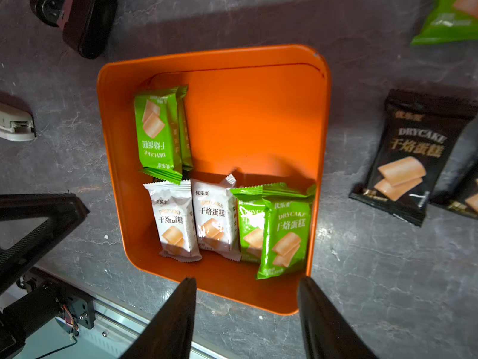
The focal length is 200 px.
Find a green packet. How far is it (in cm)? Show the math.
Location: (286, 205)
Edges: (283, 274), (289, 189)
Apparent span = √((289 − 283)² + (274 − 189)²) = 85 px
Actual span ≈ 7.4 cm
Distance from the camera = focal length × actual span / apparent span = 200 × 7.4 / 85 = 17.4 cm
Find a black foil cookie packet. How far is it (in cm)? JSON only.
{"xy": [426, 120], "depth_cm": 13.7}
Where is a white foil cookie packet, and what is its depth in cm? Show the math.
Location: (171, 196)
Edges: (166, 181), (178, 260)
Apparent span = √((178 − 166)² + (260 − 181)²) = 80 px
Actual span ≈ 8.3 cm
Distance from the camera = focal length × actual span / apparent span = 200 × 8.3 / 80 = 20.8 cm
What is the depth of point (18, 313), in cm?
34.6
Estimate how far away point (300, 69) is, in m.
0.168
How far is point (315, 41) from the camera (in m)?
0.161
